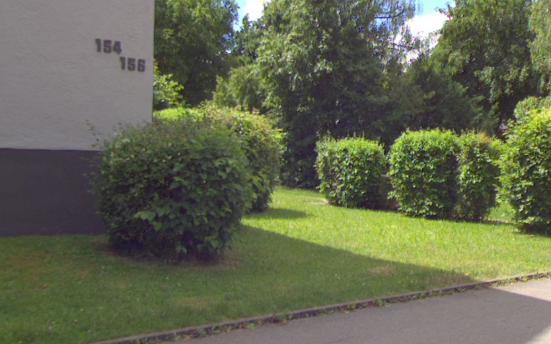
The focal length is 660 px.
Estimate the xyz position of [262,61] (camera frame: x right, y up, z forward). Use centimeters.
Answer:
(-49, 430, 2647)

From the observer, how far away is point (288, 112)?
27.9m

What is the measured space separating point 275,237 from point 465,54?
25.8 meters

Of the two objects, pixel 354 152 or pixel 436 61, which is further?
pixel 436 61

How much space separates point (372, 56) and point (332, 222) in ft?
48.3

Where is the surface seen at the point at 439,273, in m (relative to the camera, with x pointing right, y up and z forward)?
(1.92, -1.13, 7.58)

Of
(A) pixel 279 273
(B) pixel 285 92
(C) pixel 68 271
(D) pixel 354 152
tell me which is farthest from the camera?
(B) pixel 285 92

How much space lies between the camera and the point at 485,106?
108 ft

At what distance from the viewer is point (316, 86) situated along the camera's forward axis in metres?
27.3

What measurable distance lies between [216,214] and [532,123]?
25.9ft

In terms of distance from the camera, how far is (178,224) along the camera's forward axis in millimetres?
7394

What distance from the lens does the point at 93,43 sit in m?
9.07

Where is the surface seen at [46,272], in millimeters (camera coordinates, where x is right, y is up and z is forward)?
(-2250, -950, 6582)

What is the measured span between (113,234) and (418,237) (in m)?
5.38

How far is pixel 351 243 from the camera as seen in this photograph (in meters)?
9.89

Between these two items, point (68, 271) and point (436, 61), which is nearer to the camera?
point (68, 271)

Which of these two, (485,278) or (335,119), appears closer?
(485,278)

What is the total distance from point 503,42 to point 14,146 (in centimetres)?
2991

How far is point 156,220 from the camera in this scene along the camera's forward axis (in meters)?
7.20

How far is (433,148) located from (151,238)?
9595 mm

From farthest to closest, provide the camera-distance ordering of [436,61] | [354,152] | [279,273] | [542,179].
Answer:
[436,61] > [354,152] > [542,179] > [279,273]

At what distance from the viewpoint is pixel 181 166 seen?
23.7ft

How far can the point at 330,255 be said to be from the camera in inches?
342
